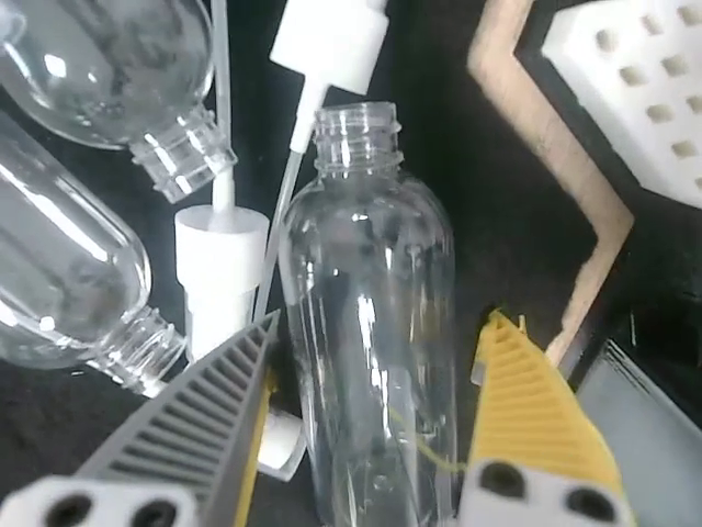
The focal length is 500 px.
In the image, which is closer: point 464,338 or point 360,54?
point 360,54

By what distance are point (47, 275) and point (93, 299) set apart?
0.040 ft

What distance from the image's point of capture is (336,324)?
102 mm

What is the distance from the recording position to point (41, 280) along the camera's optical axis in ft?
0.413

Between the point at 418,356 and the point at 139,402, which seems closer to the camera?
the point at 418,356

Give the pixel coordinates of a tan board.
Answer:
[548, 144]

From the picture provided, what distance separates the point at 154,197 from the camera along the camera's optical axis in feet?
0.470

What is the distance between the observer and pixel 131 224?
146 millimetres

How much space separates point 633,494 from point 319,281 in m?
0.115

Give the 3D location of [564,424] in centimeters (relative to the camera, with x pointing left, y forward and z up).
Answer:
(-4.1, 9.0, -3.0)

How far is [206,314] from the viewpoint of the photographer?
134mm

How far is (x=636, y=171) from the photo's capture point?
135 mm

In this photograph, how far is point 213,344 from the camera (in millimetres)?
136

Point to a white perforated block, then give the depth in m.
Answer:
[647, 88], 0.116 m

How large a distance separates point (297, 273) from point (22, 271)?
0.238 feet

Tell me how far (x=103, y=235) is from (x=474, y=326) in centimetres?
11.1

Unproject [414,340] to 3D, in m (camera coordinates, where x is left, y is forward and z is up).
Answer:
(-0.016, 0.103, -0.017)

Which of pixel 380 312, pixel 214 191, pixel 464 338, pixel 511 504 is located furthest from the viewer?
pixel 464 338

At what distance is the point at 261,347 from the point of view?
0.118 m
